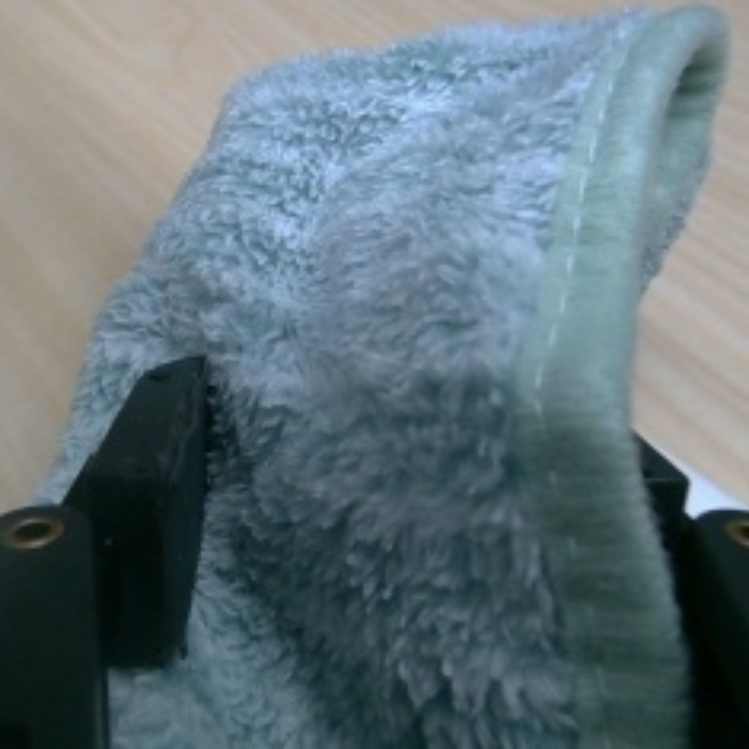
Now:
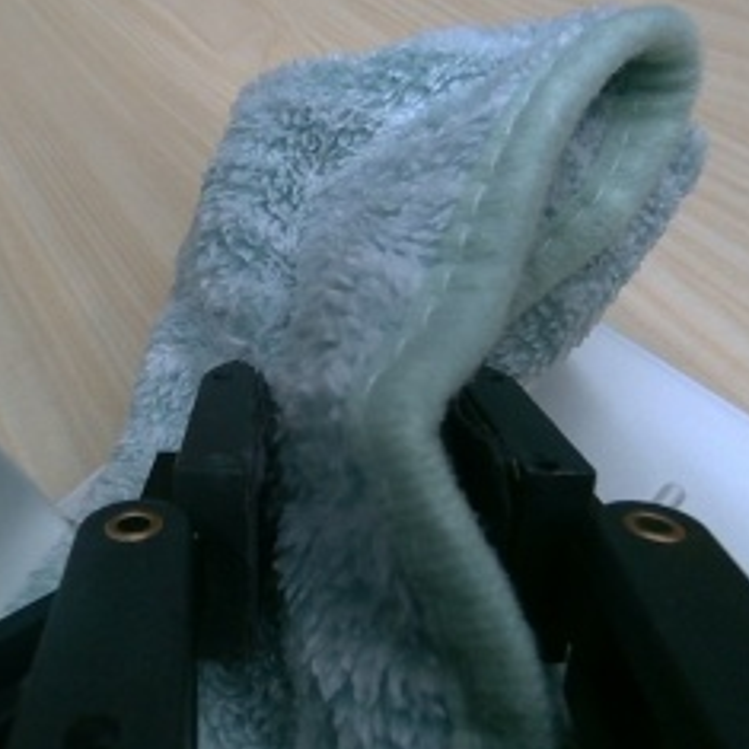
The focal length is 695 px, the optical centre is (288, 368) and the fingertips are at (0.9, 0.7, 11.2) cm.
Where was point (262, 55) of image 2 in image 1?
[174, 50]
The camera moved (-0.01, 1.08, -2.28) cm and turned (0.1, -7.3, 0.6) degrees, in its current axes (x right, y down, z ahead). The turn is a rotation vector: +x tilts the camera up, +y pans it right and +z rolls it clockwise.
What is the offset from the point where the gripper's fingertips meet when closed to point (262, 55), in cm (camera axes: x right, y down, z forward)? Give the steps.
Match in image 1: (174, 50)
Lens distortion: small
Without the rotation = (174, 50) rotated by (-0.1, 7.3, -0.6) degrees = (260, 56)
Disparity in x = 260 − 262 = -2 px, too small to triangulate
Estimated depth ≈ 24.9 cm
Right of the camera = (x − centre x) × depth / focal length = (262 − 288) × 24.9 / 695 = -0.9 cm
Down from the camera = (y − centre y) × depth / focal length = (55 − 368) × 24.9 / 695 = -11.2 cm
From the fingertips = (right, down, depth) − fingertips = (-0.9, -11.2, 24.9) − (0.9, 0.7, 11.2) = (-1.8, -11.9, 13.7) cm
Would closing now pinch that exact spot? no
